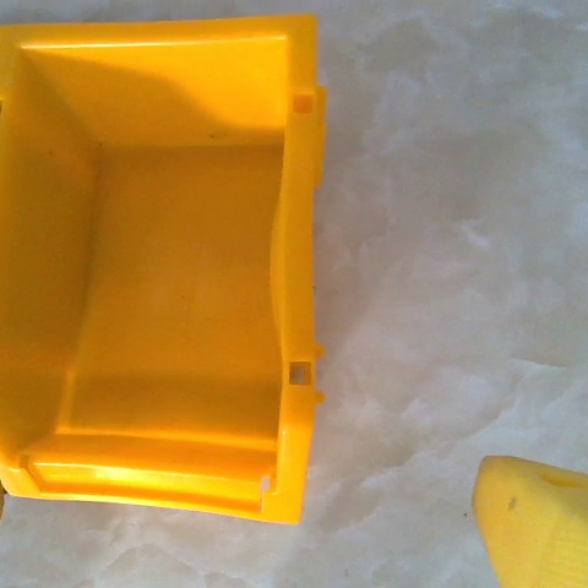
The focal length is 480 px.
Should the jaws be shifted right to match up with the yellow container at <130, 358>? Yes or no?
No
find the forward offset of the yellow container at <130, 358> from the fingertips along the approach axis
Approximately 12.6 cm.
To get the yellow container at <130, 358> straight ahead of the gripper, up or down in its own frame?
Down.
